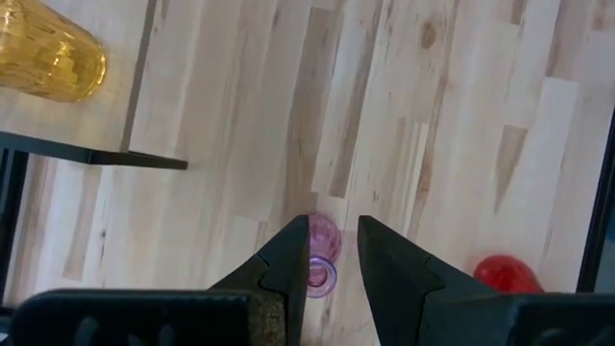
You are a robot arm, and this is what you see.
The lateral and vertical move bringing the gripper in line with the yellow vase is 177 mm left and 60 mm up.
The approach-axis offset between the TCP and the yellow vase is 116 mm.
